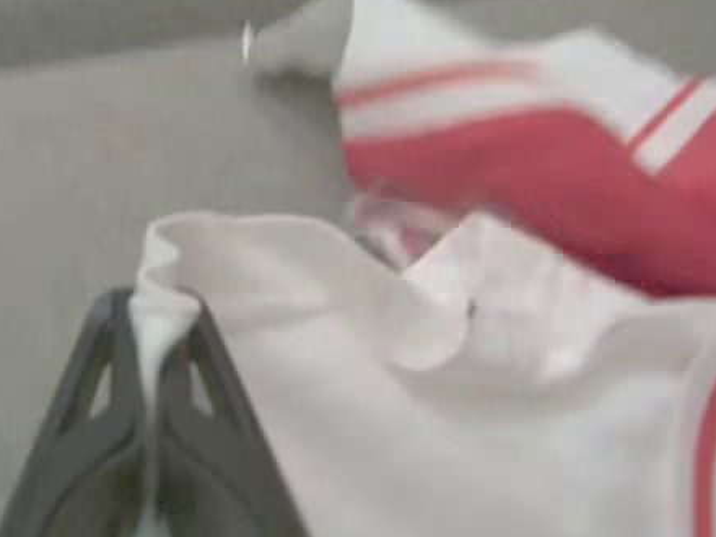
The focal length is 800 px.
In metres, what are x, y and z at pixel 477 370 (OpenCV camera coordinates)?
(0.021, 0.019, 0.160)

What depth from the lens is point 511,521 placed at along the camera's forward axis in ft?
0.462

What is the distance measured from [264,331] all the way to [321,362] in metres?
0.012

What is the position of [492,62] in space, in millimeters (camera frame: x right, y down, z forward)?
(29, -46, 191)

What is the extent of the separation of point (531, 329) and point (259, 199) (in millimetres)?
77

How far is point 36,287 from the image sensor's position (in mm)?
172

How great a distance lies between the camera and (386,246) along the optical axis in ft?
0.637

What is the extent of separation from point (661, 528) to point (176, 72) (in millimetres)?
186

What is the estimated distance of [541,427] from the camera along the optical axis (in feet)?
0.510

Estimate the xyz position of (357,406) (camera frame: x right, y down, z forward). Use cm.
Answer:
(-0.1, 2.4, 14.5)

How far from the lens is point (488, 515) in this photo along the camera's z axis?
140 millimetres

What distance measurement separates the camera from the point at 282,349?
0.149 meters

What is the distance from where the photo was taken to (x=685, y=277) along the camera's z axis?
185 mm

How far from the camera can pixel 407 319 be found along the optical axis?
0.164 metres

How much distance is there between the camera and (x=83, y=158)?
0.212 metres
